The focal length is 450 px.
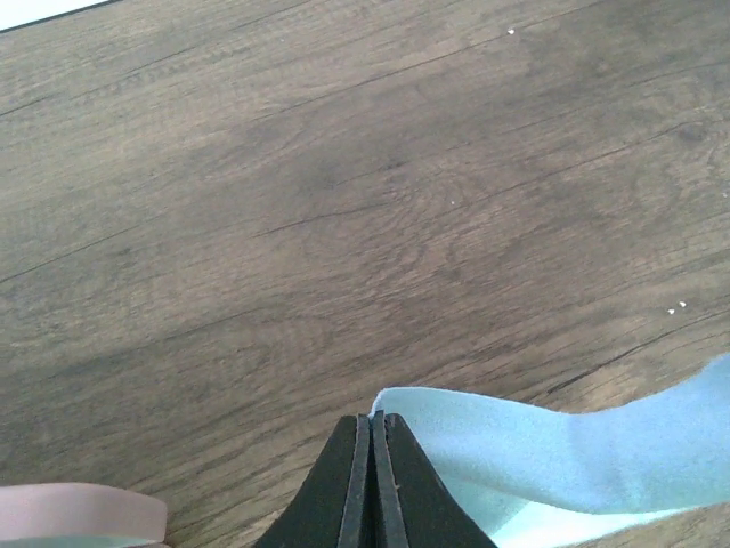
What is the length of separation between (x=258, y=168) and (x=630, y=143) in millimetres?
236

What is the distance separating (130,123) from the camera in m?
0.301

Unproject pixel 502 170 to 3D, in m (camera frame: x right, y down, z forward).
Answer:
(0.082, -0.066, 0.275)

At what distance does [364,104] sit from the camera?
0.302 metres

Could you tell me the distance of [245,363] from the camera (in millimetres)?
228

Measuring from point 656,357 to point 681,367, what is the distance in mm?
12

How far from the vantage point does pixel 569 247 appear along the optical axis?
25.1cm

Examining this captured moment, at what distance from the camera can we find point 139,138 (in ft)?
0.968

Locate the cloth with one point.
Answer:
(548, 451)

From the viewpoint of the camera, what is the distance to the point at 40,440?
215 millimetres

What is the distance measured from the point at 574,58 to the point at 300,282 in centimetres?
25.1

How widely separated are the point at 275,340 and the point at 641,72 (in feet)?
0.998

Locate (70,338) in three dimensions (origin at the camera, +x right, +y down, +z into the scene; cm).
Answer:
(-16.0, 3.2, 23.7)

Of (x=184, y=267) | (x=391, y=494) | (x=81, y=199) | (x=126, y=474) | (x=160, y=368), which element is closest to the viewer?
(x=391, y=494)

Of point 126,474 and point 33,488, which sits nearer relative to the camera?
point 33,488

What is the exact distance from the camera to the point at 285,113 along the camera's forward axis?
0.301 meters

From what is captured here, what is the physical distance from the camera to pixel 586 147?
28.0cm

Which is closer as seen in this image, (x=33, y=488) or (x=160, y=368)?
(x=33, y=488)
